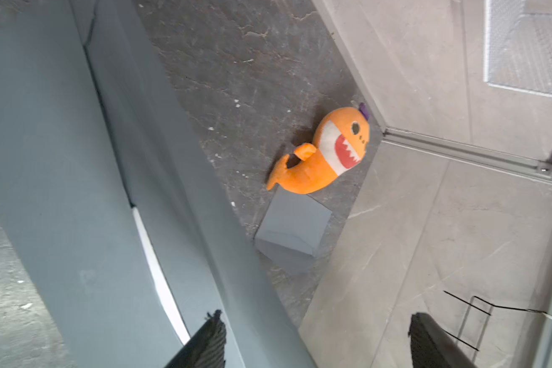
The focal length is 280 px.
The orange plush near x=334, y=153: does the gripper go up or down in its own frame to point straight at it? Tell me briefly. It's down.
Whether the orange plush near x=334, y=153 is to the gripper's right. Yes.
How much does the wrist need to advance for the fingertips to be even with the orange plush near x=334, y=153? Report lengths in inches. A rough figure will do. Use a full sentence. The forward distance from the fingertips along the approach axis to the orange plush near x=334, y=153 is 17 in.
